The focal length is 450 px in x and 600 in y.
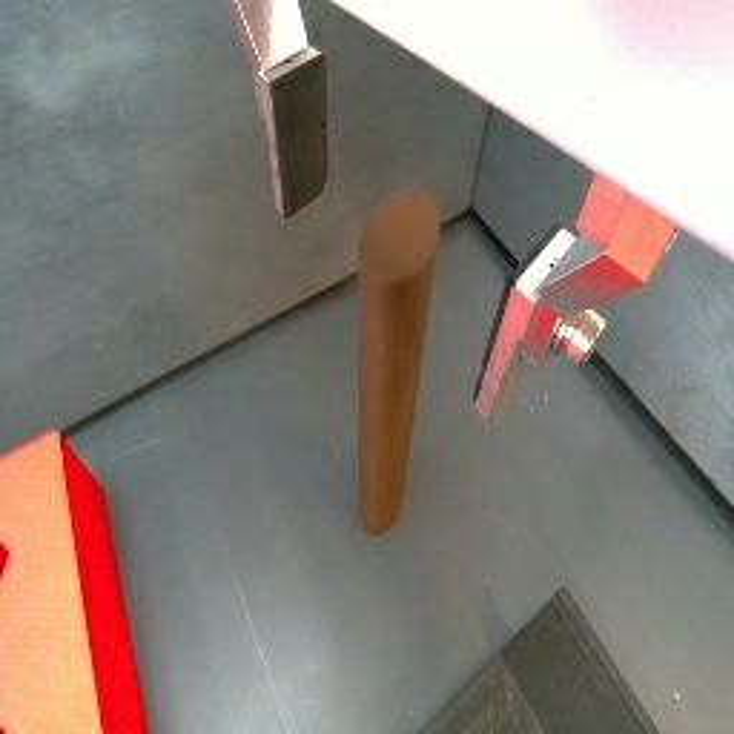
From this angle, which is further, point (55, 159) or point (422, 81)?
point (422, 81)

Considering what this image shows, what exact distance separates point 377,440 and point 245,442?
120mm

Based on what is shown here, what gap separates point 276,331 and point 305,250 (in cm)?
4.7

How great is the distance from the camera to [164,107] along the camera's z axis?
272 mm

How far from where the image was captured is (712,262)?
0.262 meters

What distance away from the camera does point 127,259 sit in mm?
274

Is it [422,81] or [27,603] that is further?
[422,81]

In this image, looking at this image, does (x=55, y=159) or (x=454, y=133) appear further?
(x=454, y=133)

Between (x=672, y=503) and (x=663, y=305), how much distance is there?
90mm

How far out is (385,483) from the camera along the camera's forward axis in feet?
0.688

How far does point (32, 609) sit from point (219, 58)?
246 mm

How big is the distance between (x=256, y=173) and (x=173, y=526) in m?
0.174

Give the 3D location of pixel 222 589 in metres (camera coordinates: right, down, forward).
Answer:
(-0.072, 0.087, 0.237)

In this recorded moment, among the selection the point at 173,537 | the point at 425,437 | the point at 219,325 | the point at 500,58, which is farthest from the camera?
the point at 219,325

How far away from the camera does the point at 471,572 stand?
24.1 cm

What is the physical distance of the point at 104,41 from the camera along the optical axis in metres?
0.257

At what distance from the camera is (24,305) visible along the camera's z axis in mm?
256

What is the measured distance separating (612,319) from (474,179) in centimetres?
13.6

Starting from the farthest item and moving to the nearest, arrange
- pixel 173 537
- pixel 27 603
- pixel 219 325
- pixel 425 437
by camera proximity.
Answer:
pixel 219 325, pixel 425 437, pixel 173 537, pixel 27 603

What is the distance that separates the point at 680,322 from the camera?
0.268 metres

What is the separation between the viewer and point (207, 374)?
29.9 centimetres

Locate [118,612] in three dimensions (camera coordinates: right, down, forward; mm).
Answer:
(-118, 90, 219)

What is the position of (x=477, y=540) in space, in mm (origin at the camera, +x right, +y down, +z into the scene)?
(66, 71, 249)
